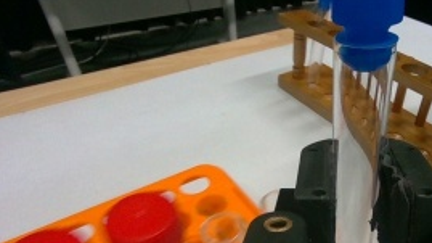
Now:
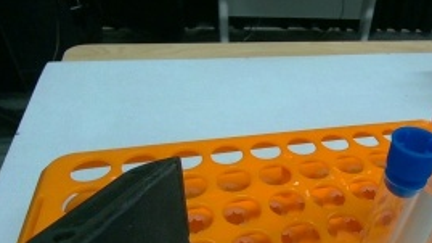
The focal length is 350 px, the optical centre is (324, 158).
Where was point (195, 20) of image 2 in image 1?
[26, 39]
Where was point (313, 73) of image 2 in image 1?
[113, 112]
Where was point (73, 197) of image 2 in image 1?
out of view
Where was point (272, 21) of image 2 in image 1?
[127, 25]
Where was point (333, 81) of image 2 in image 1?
[137, 117]
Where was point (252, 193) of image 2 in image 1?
out of view
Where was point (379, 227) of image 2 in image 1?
out of view
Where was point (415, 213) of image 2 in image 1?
out of view
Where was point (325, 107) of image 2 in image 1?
[122, 156]
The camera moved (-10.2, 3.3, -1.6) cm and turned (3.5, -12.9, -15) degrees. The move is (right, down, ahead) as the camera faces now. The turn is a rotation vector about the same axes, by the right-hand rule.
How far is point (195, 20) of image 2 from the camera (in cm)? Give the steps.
Match in image 1: (26, 39)
Lens distortion: small
Corrected for the turn = (26, 39) rotated by (-3.5, 12.9, 15) degrees = (176, 24)
Parallax in x = 176 − 195 = -19 px
Pixels from centre = 176 − 324 = -148 px
Depth = (focal length × move right − pixels from centre × move ahead) / parallax = (350 × (-10.2) − (-148) × (-1.6)) / (-19) = (-3570 − 236.8) / (-19) = -3806.8 / (-19) = 200.4 cm
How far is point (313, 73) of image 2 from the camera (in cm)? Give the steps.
Match in image 1: (113, 112)
Lens distortion: small
Corrected for the turn = (113, 112) rotated by (-3.5, 12.9, 15) degrees = (224, 99)
Parallax in x = 224 − 313 = -89 px
Pixels from centre = 224 − 324 = -100 px
Depth = (focal length × move right − pixels from centre × move ahead) / parallax = (350 × (-10.2) − (-100) × (-1.6)) / (-89) = (-3570 − 160) / (-89) = -3730 / (-89) = 41.9 cm
